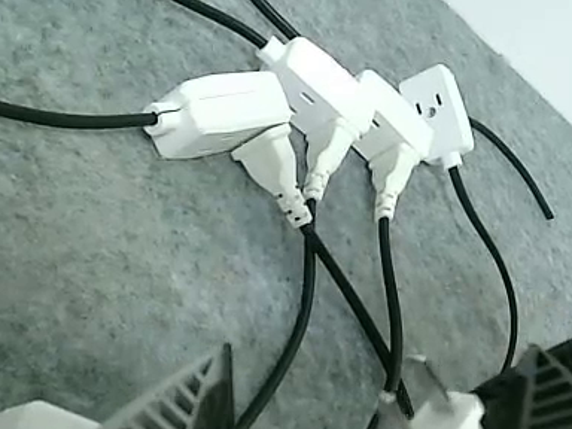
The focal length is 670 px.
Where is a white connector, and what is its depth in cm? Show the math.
Pixel: (268, 158)
Opposite edges: (257, 137), (309, 223)
Span in the image = sqrt((309 - 257)^2 + (223 - 137)^2) = 100 px
Real span: about 3.9 cm
Depth = focal length * real span / span in the image = 670 * 3.9 / 100 = 26.1 cm
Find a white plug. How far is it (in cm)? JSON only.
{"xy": [215, 112], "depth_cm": 22.9}
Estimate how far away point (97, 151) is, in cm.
21.9
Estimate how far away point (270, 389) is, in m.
0.23
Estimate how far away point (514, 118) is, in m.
0.52
